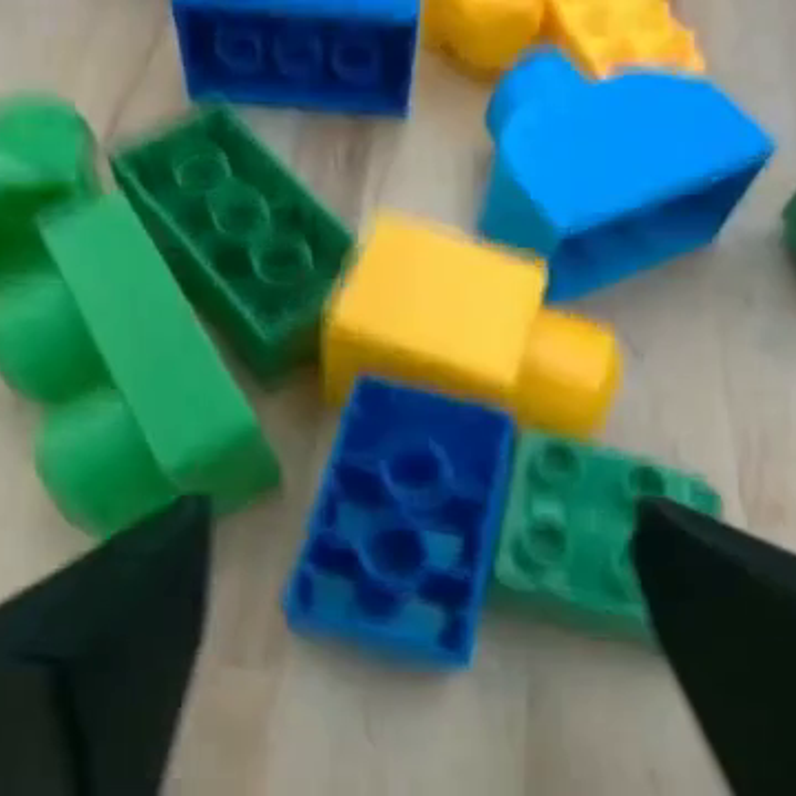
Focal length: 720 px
(1) Which side of the small green square brick seen at [562, 575], left or right from the camera's view, is farther from the shorter blue brick seen at [292, 54] for a hand to reach in? Answer in JSON.
Solution: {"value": "right"}
(2) Sweeping your eyes across from the left edge, would the small green square brick seen at [562, 575] be seen after or before the midpoint? Answer in JSON.
Solution: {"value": "after"}
